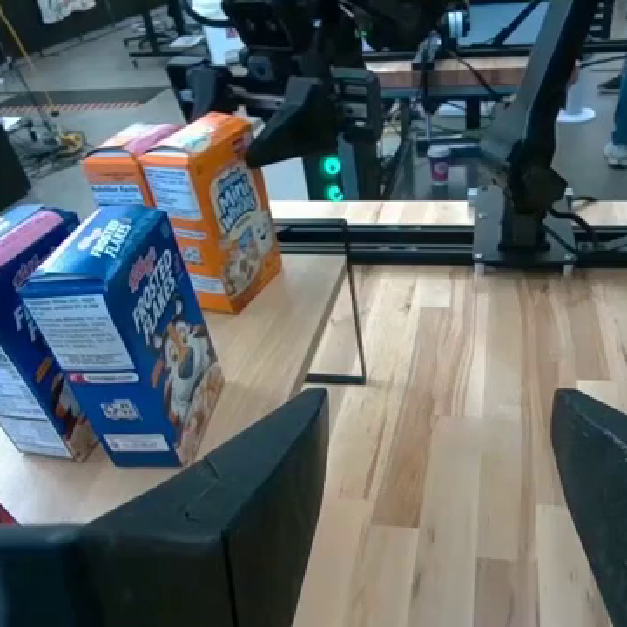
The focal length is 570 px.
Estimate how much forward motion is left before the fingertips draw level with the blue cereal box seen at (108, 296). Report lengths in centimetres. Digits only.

13.3

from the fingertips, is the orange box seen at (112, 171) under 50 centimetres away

Yes

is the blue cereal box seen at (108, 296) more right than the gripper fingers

No

